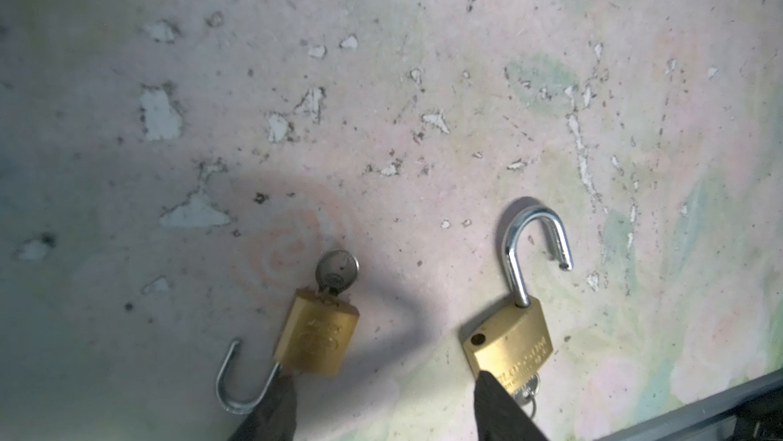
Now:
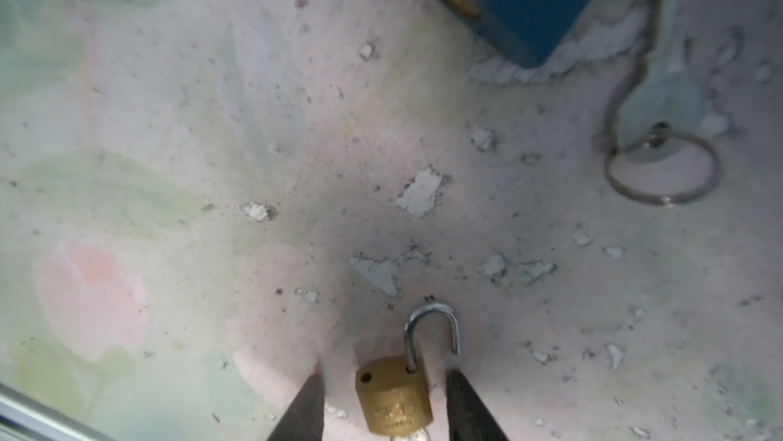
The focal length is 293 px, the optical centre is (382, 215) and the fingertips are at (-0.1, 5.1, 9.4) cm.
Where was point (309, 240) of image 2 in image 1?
[108, 235]
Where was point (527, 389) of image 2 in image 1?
[409, 206]
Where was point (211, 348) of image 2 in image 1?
[125, 420]
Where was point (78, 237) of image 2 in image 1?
out of view
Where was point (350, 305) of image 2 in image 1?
[203, 263]
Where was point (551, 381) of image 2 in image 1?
[417, 182]
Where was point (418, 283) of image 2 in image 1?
[236, 192]
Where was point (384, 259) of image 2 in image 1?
[188, 197]
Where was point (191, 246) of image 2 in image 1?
[3, 340]
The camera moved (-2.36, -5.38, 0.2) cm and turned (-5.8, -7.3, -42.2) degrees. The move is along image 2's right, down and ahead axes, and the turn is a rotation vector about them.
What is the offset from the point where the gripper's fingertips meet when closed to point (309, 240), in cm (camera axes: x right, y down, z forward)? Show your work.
In image 1: (108, 235)
Lens distortion: small
Without the rotation = (108, 235) rotated by (5.8, 7.3, 42.2) degrees = (223, 43)
Disparity in y = 43 − 240 = -197 px
Pixels from centre = 43 − 215 = -172 px
Depth = (focal length × move down − pixels from centre × move ahead) / disparity = (293 × (-5.38) − (-172) × 0.2) / (-197) = (-1576.34 − (-34.4)) / (-197) = -1541.94 / (-197) = 7.8 cm
Right of the camera = (x − centre x) × depth / focal length = (309 − 382) × 7.8 / 293 = -1.9 cm
Down from the camera = (y − centre y) × depth / focal length = (240 − 215) × 7.8 / 293 = 0.7 cm
From the fingertips = (right, down, depth) − fingertips = (-1.9, 0.7, 7.8) − (-0.1, 5.1, 9.4) = (-1.8, -4.4, -1.6) cm
Between the fingers? no
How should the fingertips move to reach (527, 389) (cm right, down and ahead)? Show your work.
In image 1: (409, 206)
Lens distortion: small
Without the rotation = (409, 206) rotated by (5.8, 7.3, 42.2) degrees = (454, 213)
Disparity in y = 213 − 389 = -176 px
Pixels from centre = 213 − 215 = -2 px
Depth = (focal length × move down − pixels from centre × move ahead) / disparity = (293 × (-5.38) − (-2) × 0.2) / (-176) = (-1576.34 − (-0.4)) / (-176) = -1575.94 / (-176) = 9.0 cm
Right of the camera ≈ 4.5 cm
Down from the camera ≈ 5.0 cm
From the fingertips = (right, down, depth) − fingertips = (4.5, 5.0, 9.0) − (-0.1, 5.1, 9.4) = (4.6, -0.1, -0.4) cm
Between the fingers? maybe
